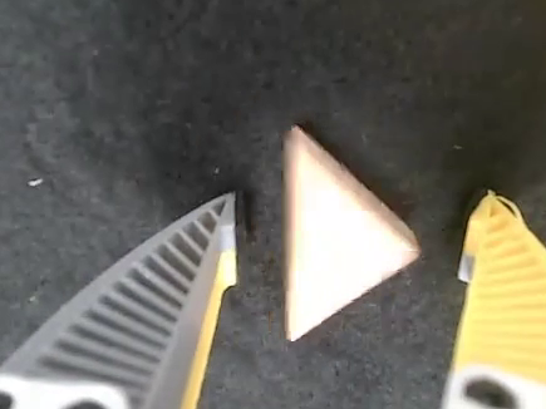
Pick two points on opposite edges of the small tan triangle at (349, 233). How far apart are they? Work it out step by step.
Actual size ~ 2.6 cm
Edge pixels: (284, 233), (413, 233)
Apparent size = 413 - 284 = 129 px
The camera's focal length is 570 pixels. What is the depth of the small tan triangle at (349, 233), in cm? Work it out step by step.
Depth = focal length * actual size / apparent size = 570 * 2.6 / 129 = 11.5 cm
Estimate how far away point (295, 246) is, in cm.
11.2
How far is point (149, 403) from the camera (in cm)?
7.3
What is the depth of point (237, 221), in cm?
11.2
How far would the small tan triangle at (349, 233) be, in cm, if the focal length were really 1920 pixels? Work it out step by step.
Depth = focal length * actual size / apparent size = 1920 * 2.6 / 129 = 38.7 cm
